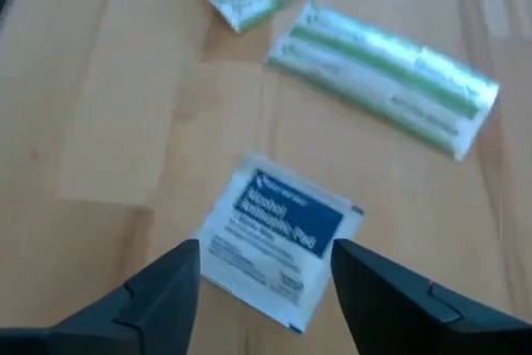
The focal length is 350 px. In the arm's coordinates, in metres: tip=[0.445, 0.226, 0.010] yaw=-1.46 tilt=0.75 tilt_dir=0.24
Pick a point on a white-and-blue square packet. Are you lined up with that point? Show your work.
White-and-blue square packet: pixel (274, 241)
Spot straight below the gripper: (273, 259)
Gap right in the picture ≈ 0.000 m
Gap up in the picture ≈ 0.007 m
Picture right, in the arm's axes = (cos(yaw), sin(yaw)) = (cos(-1.46), sin(-1.46)) = (0.111, -0.994)
Picture up, in the arm's axes = (-sin(yaw), cos(yaw)) = (0.994, 0.111)
Move = gap right · picture right + gap up · picture up = 0.000 · (0.111, -0.994) + 0.007 · (0.994, 0.111) = (0.007, 0.001) m
New position = tip + move = (0.445, 0.226) + (0.007, 0.001) = (0.452, 0.227) m
Length of the move = √(0.007² + 0.001²) = 0.007 m
Lined up (within 0.02 m)? 0.007 < 0.02, so yes
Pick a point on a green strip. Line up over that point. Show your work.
Green strip: pixel (389, 71)
Spot straight below the gripper: (273, 259)
Gap right in the picture ≈ 0.050 m
Gap up in the picture ≈ 0.077 m
Picture right, in the arm's axes = (cos(yaw), sin(yaw)) = (cos(-1.46), sin(-1.46)) = (0.111, -0.994)
Picture up, in the arm's axes = (-sin(yaw), cos(yaw)) = (0.994, 0.111)
Move = gap right · picture right + gap up · picture up = 0.050 · (0.111, -0.994) + 0.077 · (0.994, 0.111) = (0.082, -0.041) m
New position = tip + move = (0.445, 0.226) + (0.082, -0.041) = (0.527, 0.185) m
Length of the move = √(0.082² + (-0.041)²) = 0.092 m
Lined up already (within 0.02 m)? 0.092 ≥ 0.02, so no
